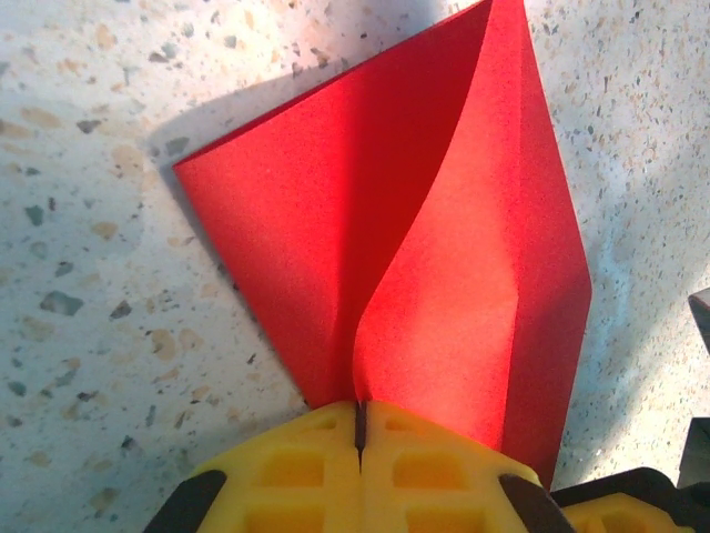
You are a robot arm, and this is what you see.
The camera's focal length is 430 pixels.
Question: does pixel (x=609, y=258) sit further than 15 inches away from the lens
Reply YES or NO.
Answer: NO

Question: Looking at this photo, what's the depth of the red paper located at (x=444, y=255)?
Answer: roughly 3.9 inches

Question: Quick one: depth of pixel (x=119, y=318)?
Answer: roughly 2.6 inches

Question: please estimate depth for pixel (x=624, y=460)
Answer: roughly 7.5 inches

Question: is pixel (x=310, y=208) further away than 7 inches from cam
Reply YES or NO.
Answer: NO

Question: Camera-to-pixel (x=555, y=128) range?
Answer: roughly 4.8 inches

